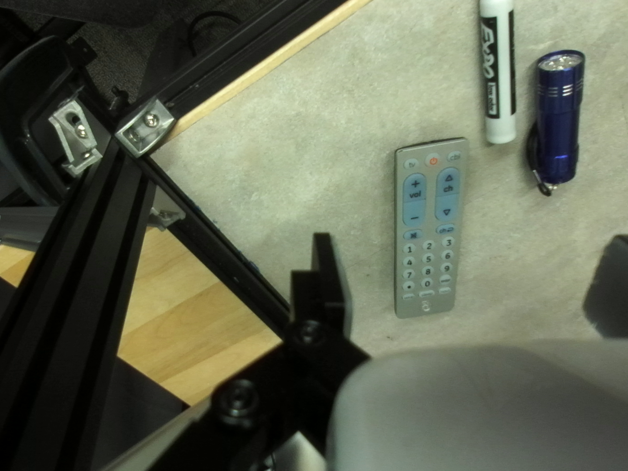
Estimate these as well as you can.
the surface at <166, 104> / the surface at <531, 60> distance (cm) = 23.0
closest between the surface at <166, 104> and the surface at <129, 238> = surface at <129, 238>
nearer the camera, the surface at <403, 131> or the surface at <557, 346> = surface at <557, 346>
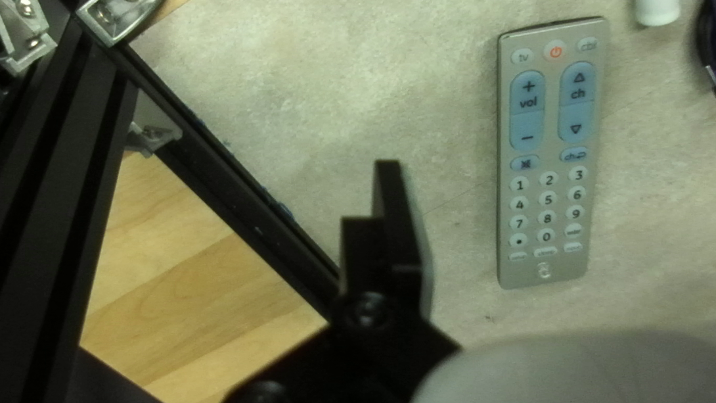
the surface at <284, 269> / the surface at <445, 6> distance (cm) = 15.7
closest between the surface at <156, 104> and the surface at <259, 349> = surface at <156, 104>
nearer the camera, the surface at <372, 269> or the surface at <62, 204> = surface at <372, 269>
